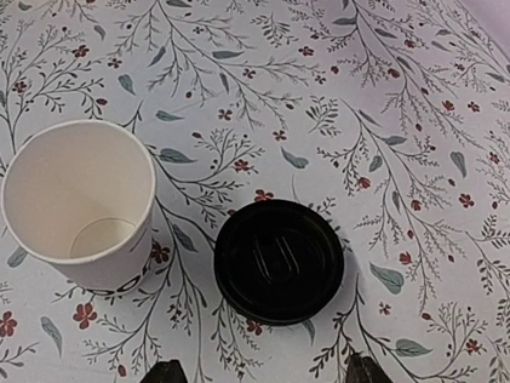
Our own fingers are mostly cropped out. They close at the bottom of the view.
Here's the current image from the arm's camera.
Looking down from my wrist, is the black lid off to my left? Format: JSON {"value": false}
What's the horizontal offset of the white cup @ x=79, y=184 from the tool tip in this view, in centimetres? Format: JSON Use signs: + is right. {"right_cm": -12.0}
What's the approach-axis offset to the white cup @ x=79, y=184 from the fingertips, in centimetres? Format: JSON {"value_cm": 16.9}
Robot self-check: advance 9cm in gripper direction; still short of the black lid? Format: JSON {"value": true}
